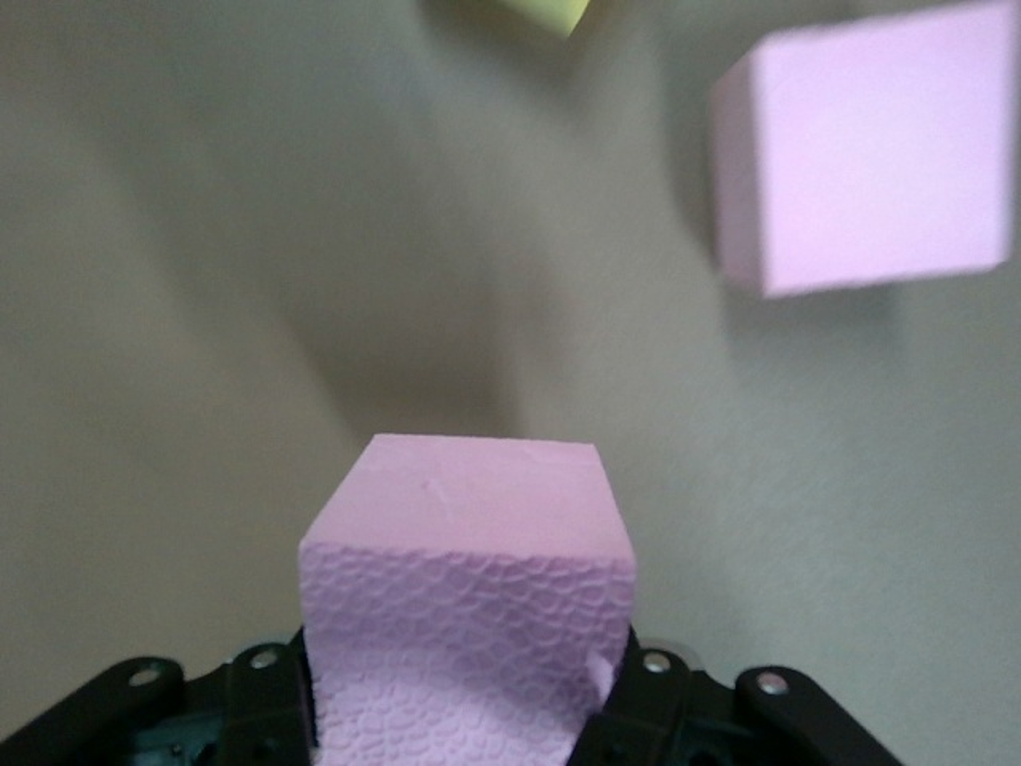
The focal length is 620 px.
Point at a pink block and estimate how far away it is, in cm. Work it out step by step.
Location: (469, 562)
Endpoints: (302, 600), (632, 600)
Apparent span = 632 - 302 = 330 px
Actual span ≈ 5.8 cm
Depth = focal length × actual span / apparent span = 620 × 5.8 / 330 = 10.9 cm
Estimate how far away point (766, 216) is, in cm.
16.2
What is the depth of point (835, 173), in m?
0.16
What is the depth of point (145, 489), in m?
0.26
